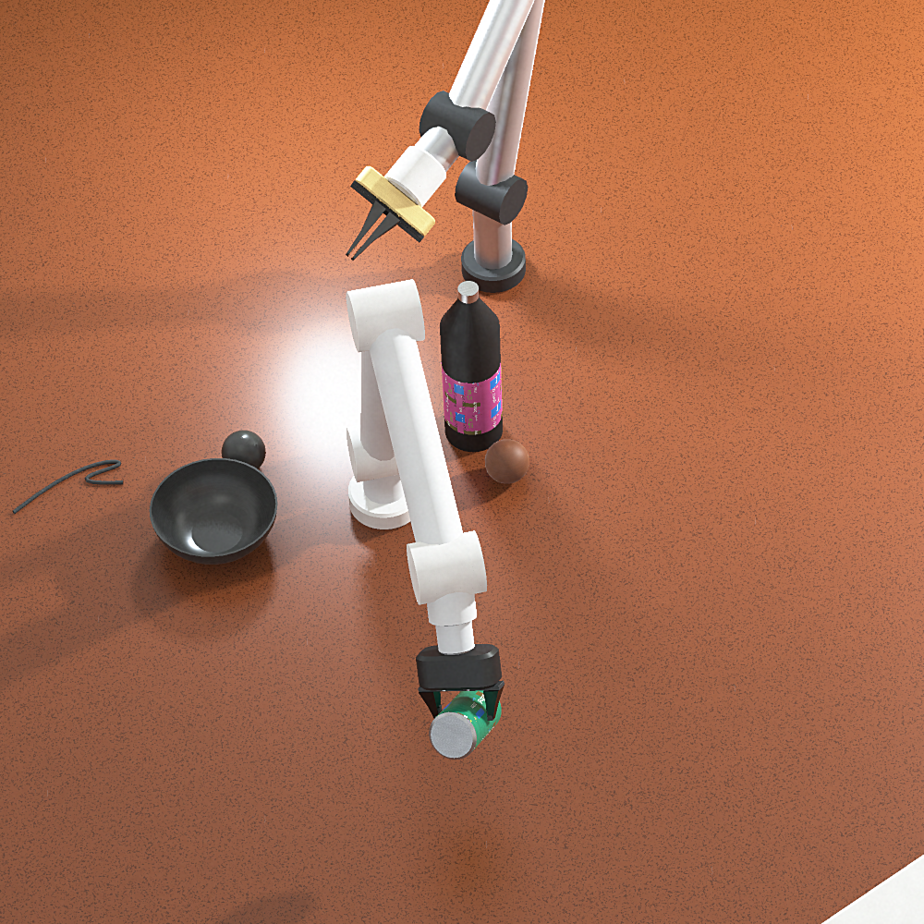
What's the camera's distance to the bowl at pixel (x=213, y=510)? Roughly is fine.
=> 15 feet
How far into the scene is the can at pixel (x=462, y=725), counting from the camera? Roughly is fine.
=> 13 feet
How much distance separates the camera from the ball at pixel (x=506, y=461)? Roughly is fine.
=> 15 feet
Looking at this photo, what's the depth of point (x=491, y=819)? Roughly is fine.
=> 14 feet
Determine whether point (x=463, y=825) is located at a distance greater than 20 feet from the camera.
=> No
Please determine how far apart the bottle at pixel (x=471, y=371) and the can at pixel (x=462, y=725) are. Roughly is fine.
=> 2 feet
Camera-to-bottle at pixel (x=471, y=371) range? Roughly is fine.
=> 15 feet
